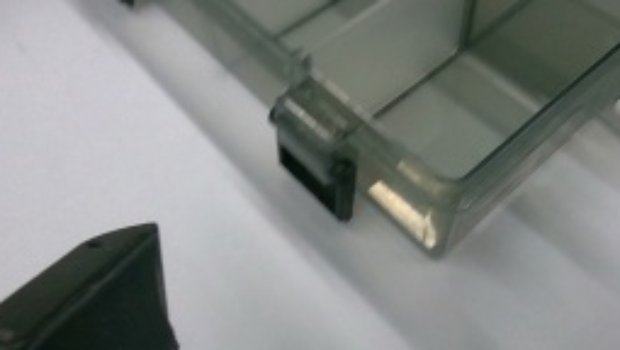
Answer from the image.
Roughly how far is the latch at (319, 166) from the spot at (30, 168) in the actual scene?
9.6 centimetres
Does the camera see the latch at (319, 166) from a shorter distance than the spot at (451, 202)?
No
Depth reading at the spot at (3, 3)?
21.4 centimetres
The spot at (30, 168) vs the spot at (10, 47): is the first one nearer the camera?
Yes
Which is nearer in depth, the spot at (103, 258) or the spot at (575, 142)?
The spot at (103, 258)
